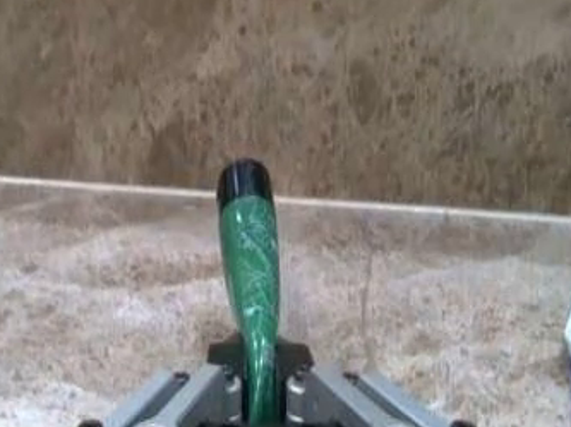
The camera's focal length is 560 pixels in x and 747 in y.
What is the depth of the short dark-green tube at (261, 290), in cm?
20.9
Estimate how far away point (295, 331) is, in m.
0.259
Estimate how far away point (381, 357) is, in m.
0.243
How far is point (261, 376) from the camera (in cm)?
18.3
